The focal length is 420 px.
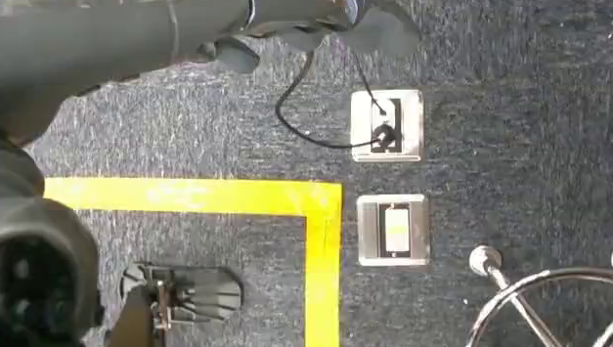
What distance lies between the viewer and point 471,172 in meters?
0.67

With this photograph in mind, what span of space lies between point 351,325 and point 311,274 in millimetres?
112

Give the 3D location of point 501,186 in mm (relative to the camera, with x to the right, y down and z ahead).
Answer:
(310, 20, 661)

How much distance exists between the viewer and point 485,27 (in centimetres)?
66.2

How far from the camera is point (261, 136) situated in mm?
729

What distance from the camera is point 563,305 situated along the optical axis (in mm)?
646

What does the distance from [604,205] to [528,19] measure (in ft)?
1.03

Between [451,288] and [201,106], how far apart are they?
528 millimetres

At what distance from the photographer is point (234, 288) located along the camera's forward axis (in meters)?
0.74

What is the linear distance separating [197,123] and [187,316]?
0.34 metres

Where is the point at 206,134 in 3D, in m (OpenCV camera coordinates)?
(-0.176, -0.069, 0.746)

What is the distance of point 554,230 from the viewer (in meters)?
0.65

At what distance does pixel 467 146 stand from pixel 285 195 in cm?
31.1

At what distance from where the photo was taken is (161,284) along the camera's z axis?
0.72m

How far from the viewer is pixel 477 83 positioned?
0.66 m

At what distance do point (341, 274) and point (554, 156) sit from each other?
390 mm

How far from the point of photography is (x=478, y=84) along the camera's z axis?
2.178ft

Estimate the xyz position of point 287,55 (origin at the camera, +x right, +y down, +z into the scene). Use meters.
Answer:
(-0.032, -0.202, 0.719)
